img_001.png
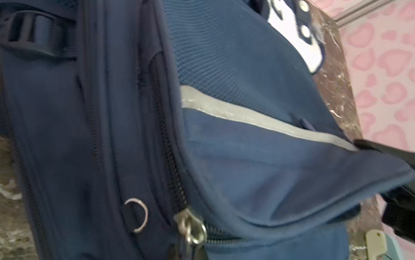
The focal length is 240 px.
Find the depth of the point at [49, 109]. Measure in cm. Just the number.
15.1

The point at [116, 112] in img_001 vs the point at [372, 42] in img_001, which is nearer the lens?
point at [116, 112] in img_001

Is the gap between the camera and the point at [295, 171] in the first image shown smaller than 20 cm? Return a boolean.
true

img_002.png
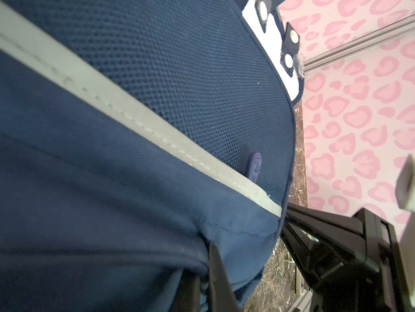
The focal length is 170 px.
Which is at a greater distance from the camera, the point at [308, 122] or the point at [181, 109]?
point at [308, 122]

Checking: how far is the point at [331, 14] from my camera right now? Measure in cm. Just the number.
52.1

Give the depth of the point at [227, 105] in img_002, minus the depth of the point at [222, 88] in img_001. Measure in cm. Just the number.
-4.1

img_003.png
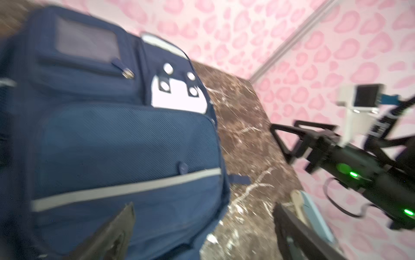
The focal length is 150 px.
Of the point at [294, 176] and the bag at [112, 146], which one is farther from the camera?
point at [294, 176]

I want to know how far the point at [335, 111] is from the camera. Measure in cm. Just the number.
59.3

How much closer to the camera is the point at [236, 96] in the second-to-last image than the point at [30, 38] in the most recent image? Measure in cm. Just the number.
7.6

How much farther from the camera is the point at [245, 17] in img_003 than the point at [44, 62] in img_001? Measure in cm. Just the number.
39.1

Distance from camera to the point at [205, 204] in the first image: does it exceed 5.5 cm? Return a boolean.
true

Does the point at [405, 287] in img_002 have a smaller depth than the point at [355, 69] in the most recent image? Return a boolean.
true

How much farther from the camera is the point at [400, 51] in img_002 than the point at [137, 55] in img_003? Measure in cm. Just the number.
28.5

